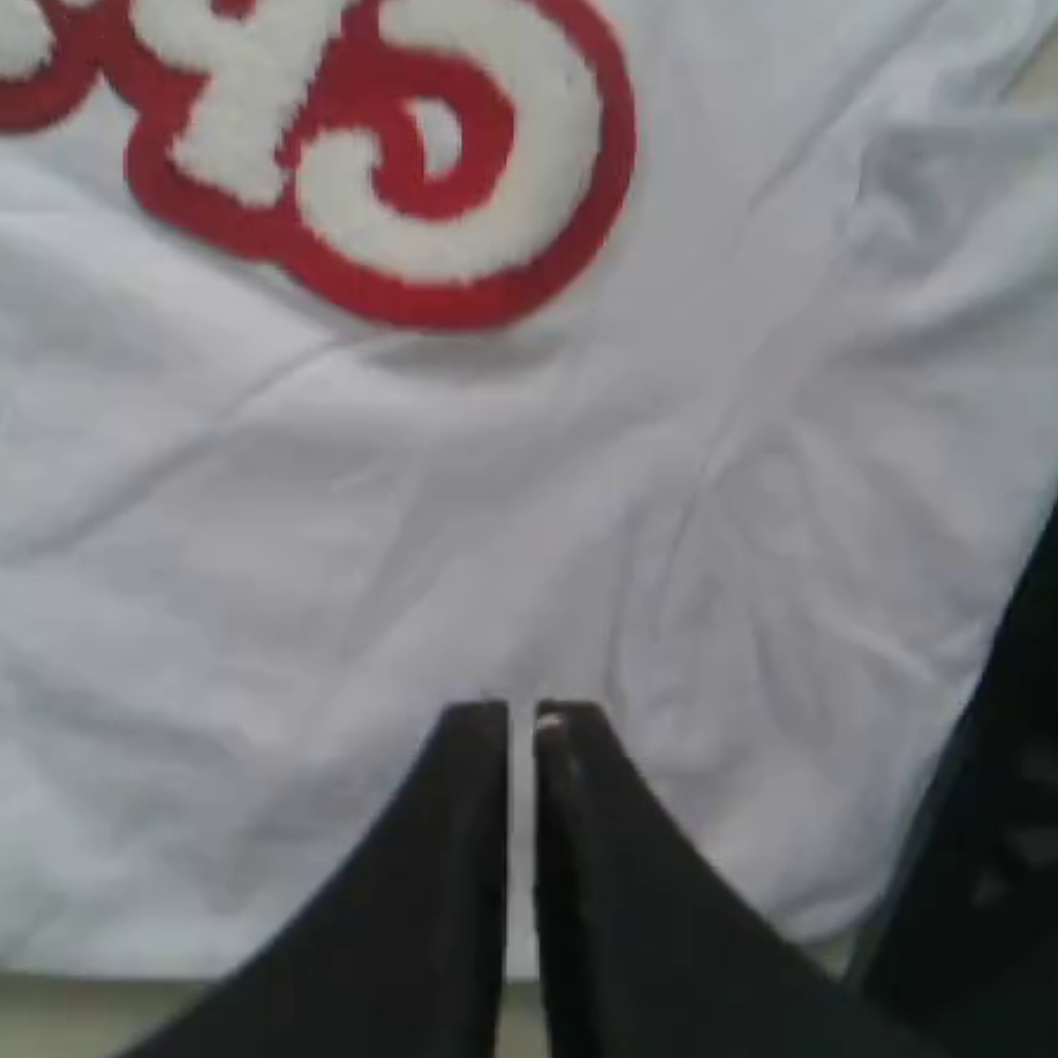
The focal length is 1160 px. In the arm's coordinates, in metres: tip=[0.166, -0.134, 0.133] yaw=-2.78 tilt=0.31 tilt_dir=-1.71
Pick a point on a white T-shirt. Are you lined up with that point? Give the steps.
White T-shirt: at (675, 413)
Where the gripper would land: (425, 566)
Error right in the image: about 0.058 m
Error up in the image: about 0.034 m
Image right, in the arm's axes = (cos(yaw), sin(yaw)) = (cos(-2.78), sin(-2.78)) = (-0.935, -0.354)
Image up, in the arm's axes = (-sin(yaw), cos(yaw)) = (0.354, -0.935)
Move = error right * image right + error up * image up = 0.058 * (-0.935, -0.354) + 0.034 * (0.354, -0.935) = (-0.042, -0.052) m
New position = tip + move = (0.166, -0.134) + (-0.042, -0.052) = (0.124, -0.186) m
Length of the move = sqrt((-0.042)^2 + (-0.052)^2) = 0.067 m
Lined up (within 0.02 m)? 0.067 >= 0.02, so no
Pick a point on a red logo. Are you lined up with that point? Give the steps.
Red logo: at (275, 79)
Where the gripper would land: (425, 566)
Error right in the image: about -0.031 m
Error up in the image: about 0.105 m
Image right, in the arm's axes = (cos(yaw), sin(yaw)) = (cos(-2.78), sin(-2.78)) = (-0.935, -0.354)
Image up, in the arm's axes = (-sin(yaw), cos(yaw)) = (0.354, -0.935)
Move = error right * image right + error up * image up = -0.031 * (-0.935, -0.354) + 0.105 * (0.354, -0.935) = (0.066, -0.087) m
New position = tip + move = (0.166, -0.134) + (0.066, -0.087) = (0.232, -0.221) m
Length of the move = sqrt(0.066^2 + (-0.087)^2) = 0.109 m
Lined up (within 0.02 m)? 0.109 >= 0.02, so no
